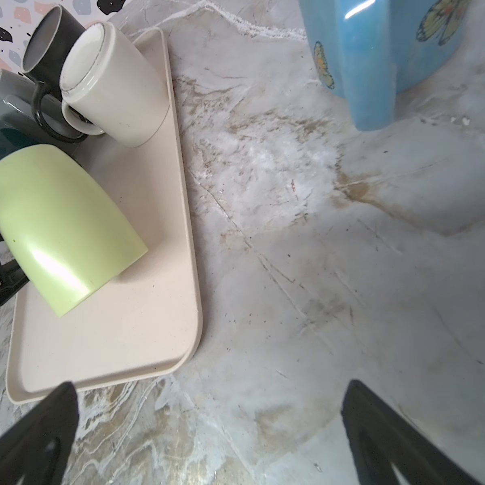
Q: If the photo were read like a map with north at the top, which of the black mug at pixel (59, 29) or the green mug at pixel (72, 239) would be further south?
A: the green mug
Q: Seen from the wrist camera, if the arm fetches the green mug at pixel (72, 239) and brings it back to the gripper's starting point, is the trip out a move to the left?
A: yes
Q: After mirroring the image left-to-right, on which side of the gripper, right or left, would the green mug at pixel (72, 239) sit?
A: right
